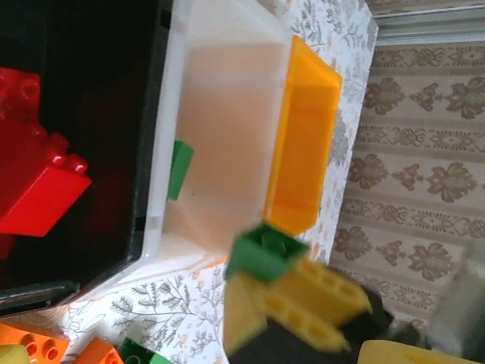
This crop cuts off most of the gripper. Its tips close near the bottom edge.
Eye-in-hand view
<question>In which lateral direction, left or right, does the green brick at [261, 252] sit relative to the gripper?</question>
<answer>right</answer>
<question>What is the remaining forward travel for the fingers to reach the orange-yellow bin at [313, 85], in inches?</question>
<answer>11.7</answer>
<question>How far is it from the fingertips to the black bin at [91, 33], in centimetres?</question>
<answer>15.6</answer>
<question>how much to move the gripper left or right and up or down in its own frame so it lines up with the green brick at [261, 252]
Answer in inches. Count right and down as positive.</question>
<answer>1.4, 1.2</answer>
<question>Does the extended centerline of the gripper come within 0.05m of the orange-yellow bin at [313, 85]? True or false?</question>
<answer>False.</answer>
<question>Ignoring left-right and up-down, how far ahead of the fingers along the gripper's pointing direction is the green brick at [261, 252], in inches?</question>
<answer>4.0</answer>
